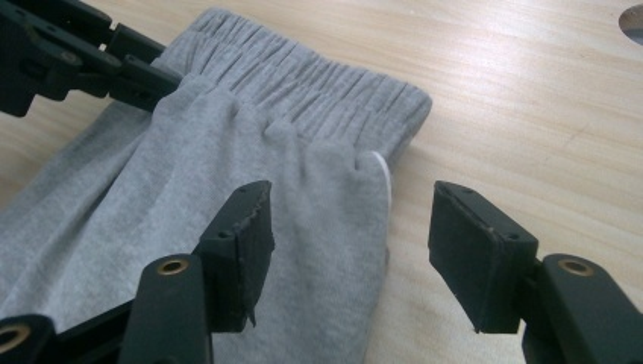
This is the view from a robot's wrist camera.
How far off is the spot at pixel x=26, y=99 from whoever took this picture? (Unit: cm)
Measured from the camera, the spot at pixel x=26, y=99 is 15.0 cm away.
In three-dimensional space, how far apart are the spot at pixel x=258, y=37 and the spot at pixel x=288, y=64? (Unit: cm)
The estimated distance from the spot at pixel x=288, y=64 to the spot at pixel x=258, y=37 is 2.9 cm.
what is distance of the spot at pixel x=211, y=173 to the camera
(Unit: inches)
The distance from the camera to the spot at pixel x=211, y=173 is 5.3 in.
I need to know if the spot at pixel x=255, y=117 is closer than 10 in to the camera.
Yep.
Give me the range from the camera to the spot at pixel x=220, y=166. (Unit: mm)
From the lens, the spot at pixel x=220, y=166 is about 139 mm away.
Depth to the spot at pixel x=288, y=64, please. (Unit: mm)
In this image, the depth of the spot at pixel x=288, y=64 is roughly 170 mm.
